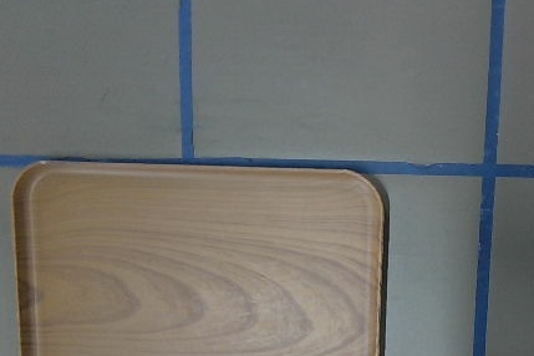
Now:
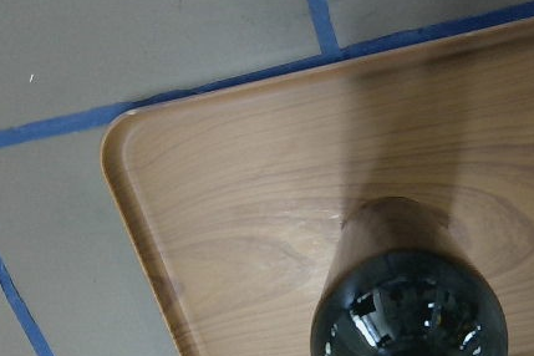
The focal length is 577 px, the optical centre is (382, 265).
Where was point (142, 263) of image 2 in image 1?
[17, 268]
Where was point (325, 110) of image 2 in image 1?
[175, 195]
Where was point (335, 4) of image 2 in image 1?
[197, 129]
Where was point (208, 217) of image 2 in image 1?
[75, 248]
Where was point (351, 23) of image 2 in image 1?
[205, 143]
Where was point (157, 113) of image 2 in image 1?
[63, 168]
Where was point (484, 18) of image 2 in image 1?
[293, 162]
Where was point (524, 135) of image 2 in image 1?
[308, 247]
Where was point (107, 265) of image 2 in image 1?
out of view
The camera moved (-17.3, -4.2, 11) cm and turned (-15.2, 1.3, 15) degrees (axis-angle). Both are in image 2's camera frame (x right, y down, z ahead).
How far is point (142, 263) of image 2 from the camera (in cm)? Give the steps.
Same point in image 1: (17, 268)
Lens distortion: small
With the camera's turn undone = (17, 268) rotated by (15.2, -1.3, -15) degrees = (-13, 213)
Shift in x = -13 − 142 = -155 px
Pixels from centre = -13 − 382 = -395 px
Depth = (focal length × move right − pixels from centre × move ahead) / shift = (577 × (-17.3) − (-395) × 11) / (-155) = (-9982.1 − (-4345)) / (-155) = -5637.1 / (-155) = 36.4 cm
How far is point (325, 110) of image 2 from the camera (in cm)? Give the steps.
Same point in image 1: (175, 195)
Lens distortion: small
With the camera's turn undone = (175, 195) rotated by (15.2, -1.3, -15) degrees = (115, 95)
Shift in x = 115 − 325 = -210 px
Pixels from centre = 115 − 382 = -267 px
Depth = (focal length × move right − pixels from centre × move ahead) / shift = (577 × (-17.3) − (-267) × 11) / (-210) = (-9982.1 − (-2937)) / (-210) = -7045.1 / (-210) = 33.5 cm
